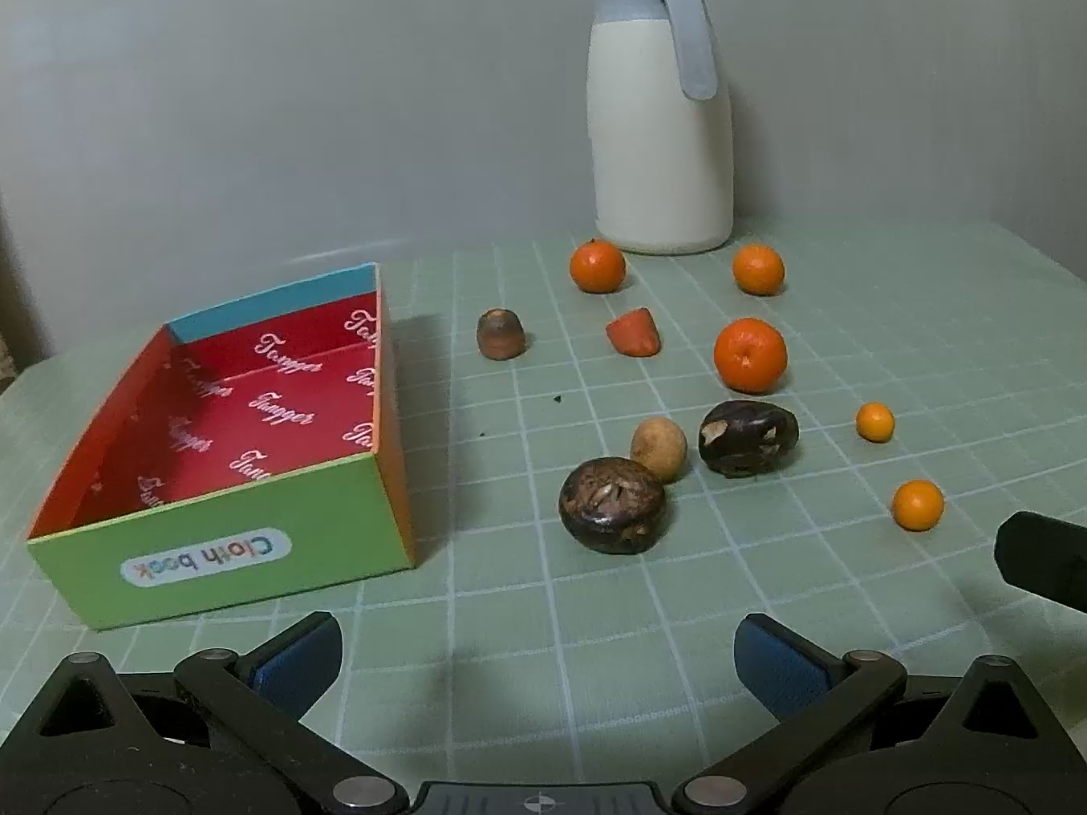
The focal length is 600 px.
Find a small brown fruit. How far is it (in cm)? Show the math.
Pixel: (500, 334)
Edges: (491, 309), (508, 359)
Apparent span = sqrt((508 - 491)**2 + (359 - 309)**2) = 53 px
True span ~ 3.3 cm
Depth = focal length * true span / apparent span = 600 * 3.3 / 53 = 37.4 cm
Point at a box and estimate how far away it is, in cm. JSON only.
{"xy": [219, 546], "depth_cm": 20.5}
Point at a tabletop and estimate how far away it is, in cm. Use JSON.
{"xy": [943, 370], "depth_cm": 31.2}
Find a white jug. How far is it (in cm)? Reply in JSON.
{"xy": [662, 129], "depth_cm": 41.7}
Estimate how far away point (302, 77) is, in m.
0.468
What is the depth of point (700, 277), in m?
0.445
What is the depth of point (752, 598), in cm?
20.4
